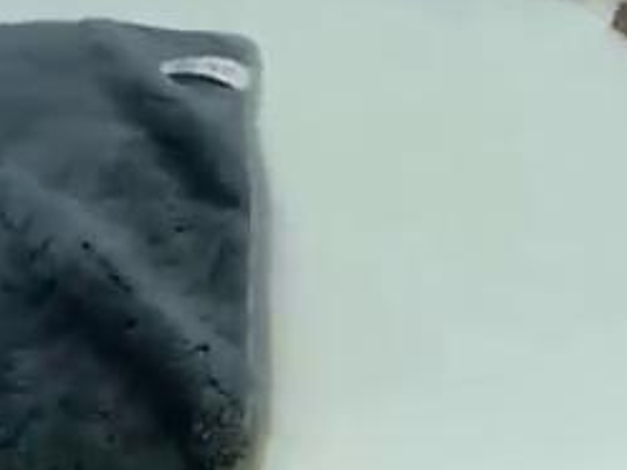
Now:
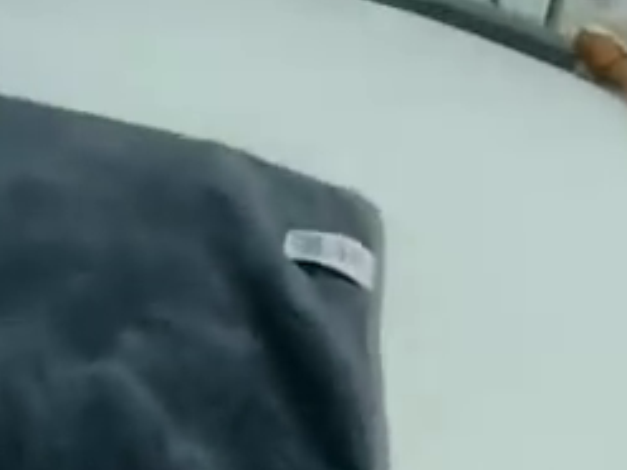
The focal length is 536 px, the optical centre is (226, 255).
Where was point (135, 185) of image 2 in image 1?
[21, 55]
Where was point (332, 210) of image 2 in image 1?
[206, 45]
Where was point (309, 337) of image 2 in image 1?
[183, 118]
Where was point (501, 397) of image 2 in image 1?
[393, 155]
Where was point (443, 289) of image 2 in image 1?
[322, 88]
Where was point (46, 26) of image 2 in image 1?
out of view
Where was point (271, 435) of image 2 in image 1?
[149, 188]
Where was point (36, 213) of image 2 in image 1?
out of view
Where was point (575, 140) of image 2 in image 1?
out of view
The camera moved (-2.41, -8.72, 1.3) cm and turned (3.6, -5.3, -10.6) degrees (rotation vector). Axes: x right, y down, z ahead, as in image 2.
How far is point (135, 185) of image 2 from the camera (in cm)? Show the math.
Match in image 1: (21, 55)
Lens distortion: too large to triangulate
Depth ≈ 31.7 cm
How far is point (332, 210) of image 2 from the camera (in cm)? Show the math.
Match in image 1: (206, 45)
Lens distortion: too large to triangulate
Depth ≈ 32.7 cm
